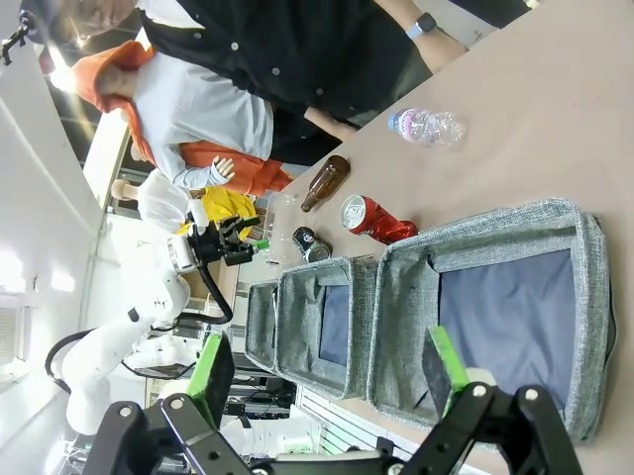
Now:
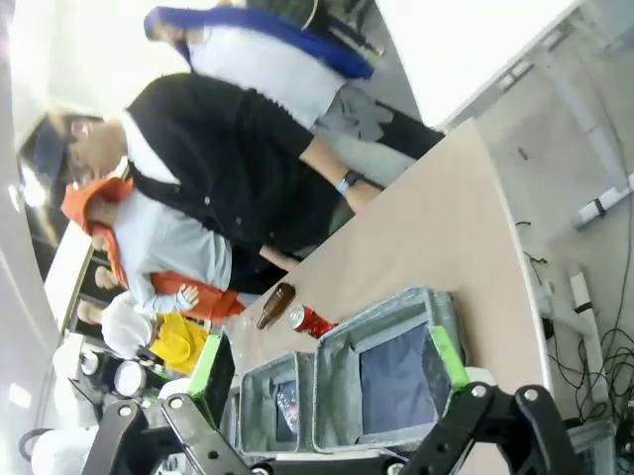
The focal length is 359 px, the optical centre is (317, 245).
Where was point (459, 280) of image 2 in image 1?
[610, 197]
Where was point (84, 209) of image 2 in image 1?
[96, 82]
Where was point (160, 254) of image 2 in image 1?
[189, 123]
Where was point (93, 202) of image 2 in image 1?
[106, 73]
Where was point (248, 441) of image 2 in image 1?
[285, 354]
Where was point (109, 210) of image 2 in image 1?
[127, 80]
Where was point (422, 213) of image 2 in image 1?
[548, 82]
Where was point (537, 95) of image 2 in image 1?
out of view
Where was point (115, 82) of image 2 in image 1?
out of view
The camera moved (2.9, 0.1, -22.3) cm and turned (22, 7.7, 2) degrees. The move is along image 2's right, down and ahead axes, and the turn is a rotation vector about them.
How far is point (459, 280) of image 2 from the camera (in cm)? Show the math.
Match in image 1: (610, 197)
Lens distortion: too large to triangulate
Estimated depth ≈ 52.3 cm
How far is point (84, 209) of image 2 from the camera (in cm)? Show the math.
Match in image 1: (96, 82)
Lens distortion: too large to triangulate
Estimated depth ≈ 117.2 cm
